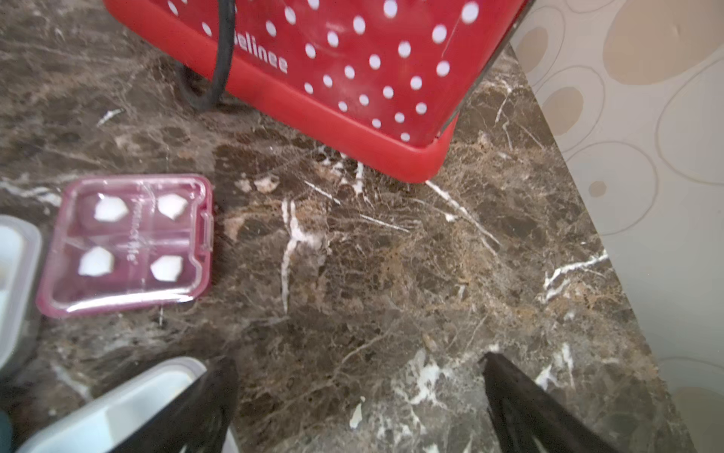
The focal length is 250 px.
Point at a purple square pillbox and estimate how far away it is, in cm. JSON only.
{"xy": [127, 242], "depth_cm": 14.3}
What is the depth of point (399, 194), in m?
0.206
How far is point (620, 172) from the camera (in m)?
0.286
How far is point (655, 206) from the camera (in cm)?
25.8
